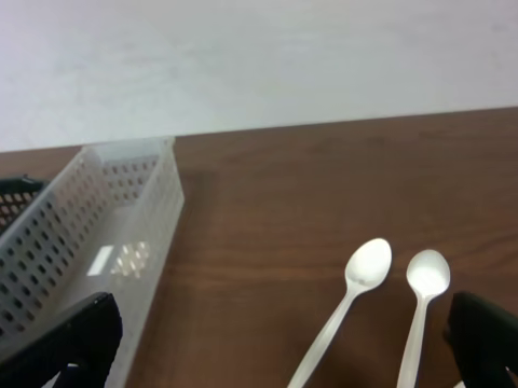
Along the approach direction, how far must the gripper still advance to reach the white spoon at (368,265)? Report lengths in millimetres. 198
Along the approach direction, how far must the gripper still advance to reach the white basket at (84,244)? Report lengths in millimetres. 271
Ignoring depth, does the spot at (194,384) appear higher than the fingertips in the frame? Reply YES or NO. NO
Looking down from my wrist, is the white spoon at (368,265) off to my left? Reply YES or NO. NO
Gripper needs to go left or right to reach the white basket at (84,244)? left
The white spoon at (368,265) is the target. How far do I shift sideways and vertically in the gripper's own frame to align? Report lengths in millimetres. right 84 and down 127
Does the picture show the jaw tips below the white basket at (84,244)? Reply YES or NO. YES
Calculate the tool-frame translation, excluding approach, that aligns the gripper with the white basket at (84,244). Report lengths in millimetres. left 226 and down 152
